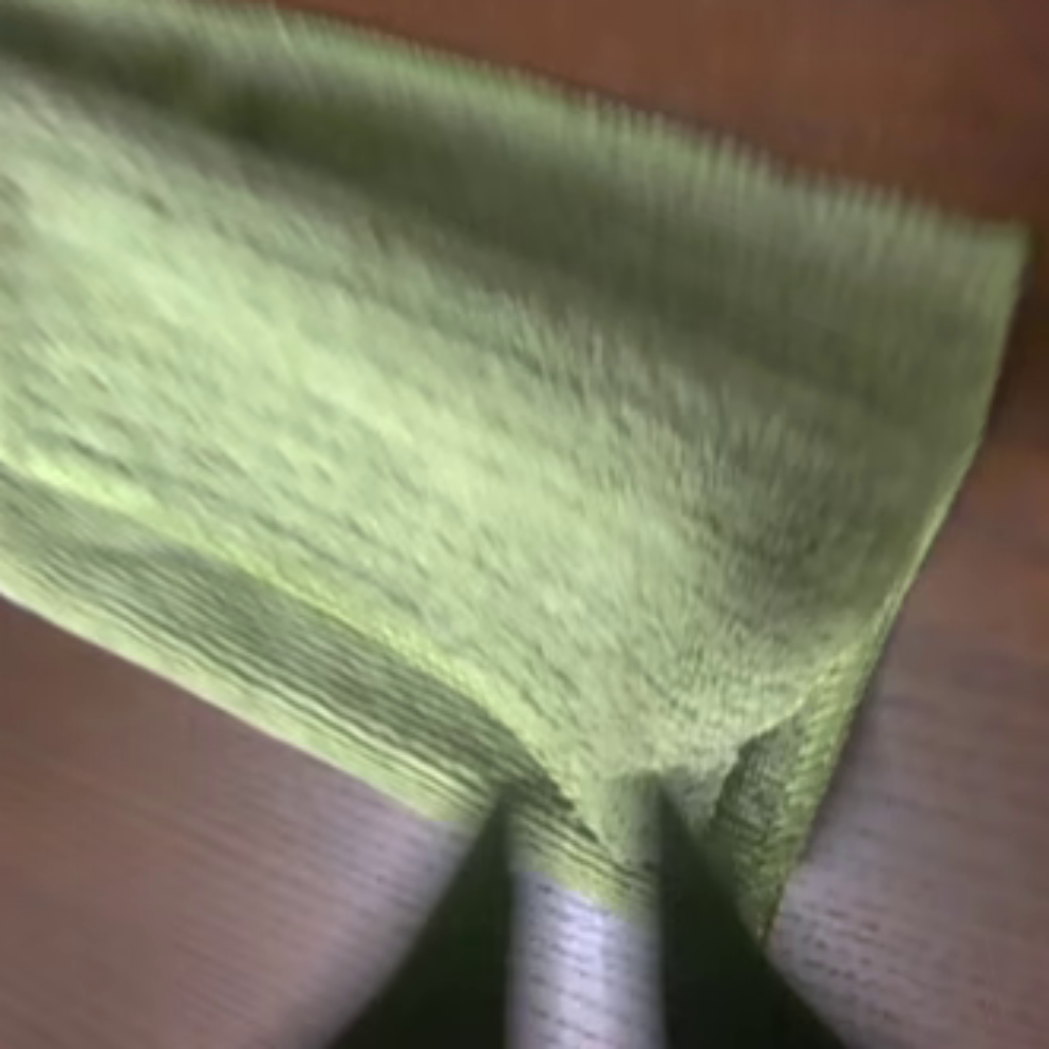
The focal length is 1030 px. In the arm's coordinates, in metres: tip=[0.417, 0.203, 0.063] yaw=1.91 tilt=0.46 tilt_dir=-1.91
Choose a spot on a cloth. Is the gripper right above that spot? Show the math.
Cloth: pixel (429, 397)
Spot straight below the gripper: (740, 632)
Offset right in the picture ≈ -0.053 m
Offset up in the picture ≈ 0.035 m
Picture right, in the arm's axes = (cos(yaw), sin(yaw)) = (cos(1.91), sin(1.91)) = (-0.333, 0.943)
Picture up, in the arm's axes = (-sin(yaw), cos(yaw)) = (-0.943, -0.333)
Move = offset right * picture right + offset up * picture up = -0.053 * (-0.333, 0.943) + 0.035 * (-0.943, -0.333) = (-0.015, -0.062) m
Goal = tip + move = (0.417, 0.203) + (-0.015, -0.062) = (0.402, 0.141) m
Length of the move = sqrt((-0.015)^2 + (-0.062)^2) = 0.064 m
Lined up (within 0.02 m)? 0.064 >= 0.02, so no
